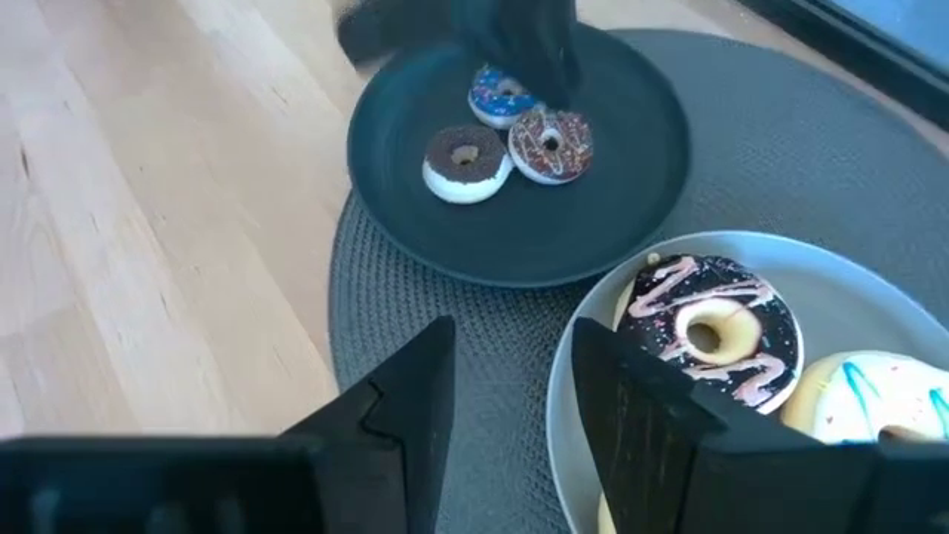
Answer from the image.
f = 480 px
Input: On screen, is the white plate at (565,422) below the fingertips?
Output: yes
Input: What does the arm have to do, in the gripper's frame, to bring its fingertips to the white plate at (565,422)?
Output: right by 3.1 centimetres; down by 8.4 centimetres; forward by 8.1 centimetres
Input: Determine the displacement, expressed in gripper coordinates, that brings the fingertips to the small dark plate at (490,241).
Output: left by 0.1 centimetres; down by 2.4 centimetres; forward by 15.9 centimetres
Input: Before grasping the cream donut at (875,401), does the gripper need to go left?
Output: no
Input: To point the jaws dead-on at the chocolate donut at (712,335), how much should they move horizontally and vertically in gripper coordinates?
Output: right by 10.5 centimetres; down by 5.5 centimetres
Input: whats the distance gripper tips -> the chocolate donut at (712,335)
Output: 16.0 centimetres
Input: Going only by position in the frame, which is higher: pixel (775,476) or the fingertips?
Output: the fingertips
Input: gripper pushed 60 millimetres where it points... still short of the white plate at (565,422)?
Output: yes
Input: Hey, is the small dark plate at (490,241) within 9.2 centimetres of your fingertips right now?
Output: no
